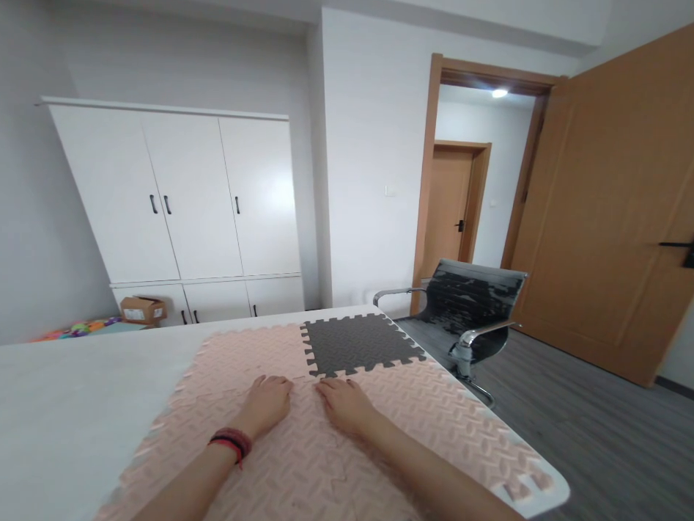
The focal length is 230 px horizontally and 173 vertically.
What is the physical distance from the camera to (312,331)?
74.3 cm

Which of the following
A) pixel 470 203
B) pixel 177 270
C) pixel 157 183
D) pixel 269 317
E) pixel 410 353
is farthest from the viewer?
pixel 470 203

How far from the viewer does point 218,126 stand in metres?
1.156

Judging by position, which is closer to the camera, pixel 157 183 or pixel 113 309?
pixel 157 183

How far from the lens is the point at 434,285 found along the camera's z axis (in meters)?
1.428

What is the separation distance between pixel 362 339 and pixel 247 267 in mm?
1119

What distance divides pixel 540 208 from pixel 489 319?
1290 millimetres

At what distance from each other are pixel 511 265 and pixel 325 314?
1946 millimetres

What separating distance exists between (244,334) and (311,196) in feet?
5.274

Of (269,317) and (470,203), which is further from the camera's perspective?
(470,203)

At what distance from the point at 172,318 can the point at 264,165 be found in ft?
4.963

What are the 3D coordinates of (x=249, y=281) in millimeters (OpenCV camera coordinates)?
(-671, 188, 1555)

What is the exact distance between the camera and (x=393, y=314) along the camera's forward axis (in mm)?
1779

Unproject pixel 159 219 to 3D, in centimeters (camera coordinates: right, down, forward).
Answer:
(-108.5, -31.1, 128.3)

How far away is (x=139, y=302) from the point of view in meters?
1.311

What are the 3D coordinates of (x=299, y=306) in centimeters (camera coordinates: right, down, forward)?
(-36.3, 46.2, 172.5)

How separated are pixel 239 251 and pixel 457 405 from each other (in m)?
1.432

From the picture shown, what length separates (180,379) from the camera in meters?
0.534

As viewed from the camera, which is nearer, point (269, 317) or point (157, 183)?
point (269, 317)

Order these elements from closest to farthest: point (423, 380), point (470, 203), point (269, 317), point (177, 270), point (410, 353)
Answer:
point (423, 380) < point (410, 353) < point (269, 317) < point (177, 270) < point (470, 203)

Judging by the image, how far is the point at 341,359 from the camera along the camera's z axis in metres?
0.592

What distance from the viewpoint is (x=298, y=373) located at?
0.539m

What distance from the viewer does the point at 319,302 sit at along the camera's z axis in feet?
7.405
